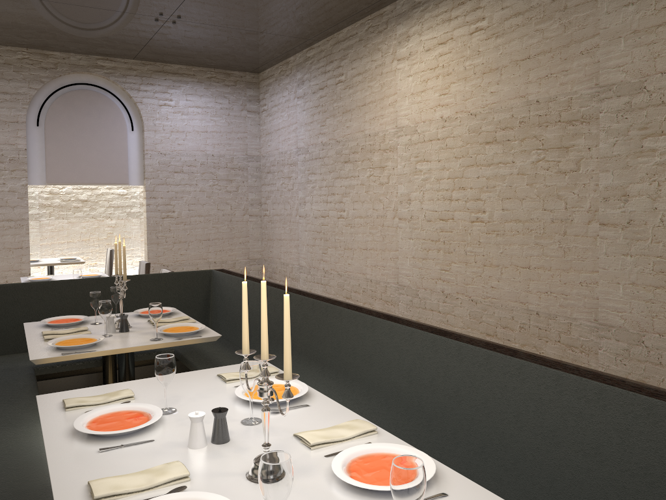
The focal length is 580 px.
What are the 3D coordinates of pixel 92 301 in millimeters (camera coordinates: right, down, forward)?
(-1706, 534, 4091)

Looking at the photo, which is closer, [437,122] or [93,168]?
[437,122]

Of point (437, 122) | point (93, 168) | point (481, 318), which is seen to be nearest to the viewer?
point (481, 318)

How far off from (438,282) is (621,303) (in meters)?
2.05

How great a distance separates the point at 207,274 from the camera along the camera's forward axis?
5.37 metres

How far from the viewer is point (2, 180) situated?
8.06m

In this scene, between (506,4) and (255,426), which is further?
(506,4)

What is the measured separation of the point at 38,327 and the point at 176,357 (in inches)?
41.7

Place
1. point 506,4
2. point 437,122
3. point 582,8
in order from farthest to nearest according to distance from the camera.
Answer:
1. point 437,122
2. point 506,4
3. point 582,8

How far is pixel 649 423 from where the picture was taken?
174cm

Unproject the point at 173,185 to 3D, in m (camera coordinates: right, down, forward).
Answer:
(-2.56, -0.65, 9.24)

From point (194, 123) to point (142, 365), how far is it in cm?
548

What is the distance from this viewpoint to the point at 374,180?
22.8ft

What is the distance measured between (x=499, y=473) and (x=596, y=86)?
319 centimetres

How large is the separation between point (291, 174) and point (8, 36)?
4.23m

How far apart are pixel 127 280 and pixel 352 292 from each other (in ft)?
13.1

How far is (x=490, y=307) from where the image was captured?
5343 millimetres

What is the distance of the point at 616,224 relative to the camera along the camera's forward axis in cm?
422

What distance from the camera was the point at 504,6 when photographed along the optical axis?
5085 millimetres

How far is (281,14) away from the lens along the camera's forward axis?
6861 millimetres

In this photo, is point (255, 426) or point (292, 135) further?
point (292, 135)

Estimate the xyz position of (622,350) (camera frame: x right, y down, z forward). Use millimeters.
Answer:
(2112, 909, 4201)

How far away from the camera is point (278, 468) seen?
1354 mm
